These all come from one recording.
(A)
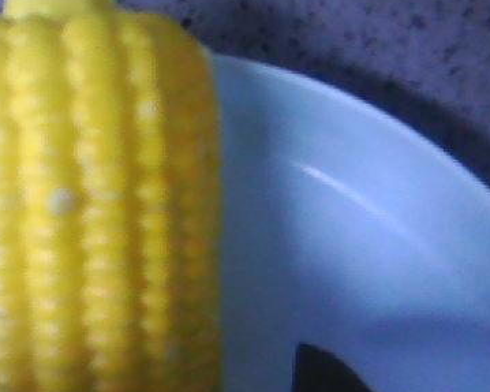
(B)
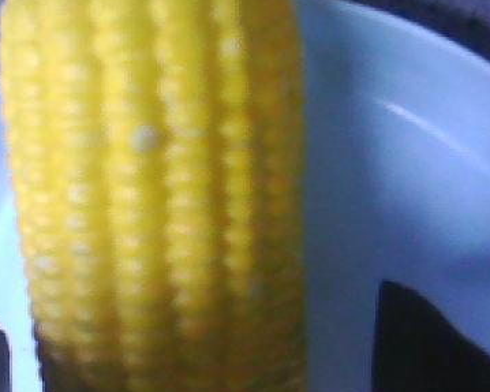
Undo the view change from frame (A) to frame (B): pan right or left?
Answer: Right.
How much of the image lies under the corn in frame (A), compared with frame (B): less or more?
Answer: Less.
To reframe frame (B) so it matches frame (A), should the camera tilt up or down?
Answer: Up.
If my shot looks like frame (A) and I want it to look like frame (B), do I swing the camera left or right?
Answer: Left.
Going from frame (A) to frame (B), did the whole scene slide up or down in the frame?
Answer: Up.
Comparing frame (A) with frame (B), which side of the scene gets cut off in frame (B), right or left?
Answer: Right.
